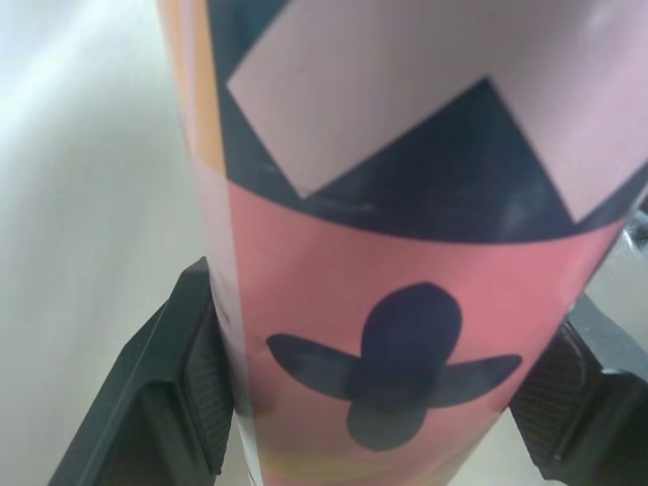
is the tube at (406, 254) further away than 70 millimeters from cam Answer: No.
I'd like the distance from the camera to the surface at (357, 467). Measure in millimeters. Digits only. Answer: 64
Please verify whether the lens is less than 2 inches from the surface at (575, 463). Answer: No.
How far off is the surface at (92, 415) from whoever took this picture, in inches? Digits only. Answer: 2.2
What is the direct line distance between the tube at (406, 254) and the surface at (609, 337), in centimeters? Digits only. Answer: 3.7
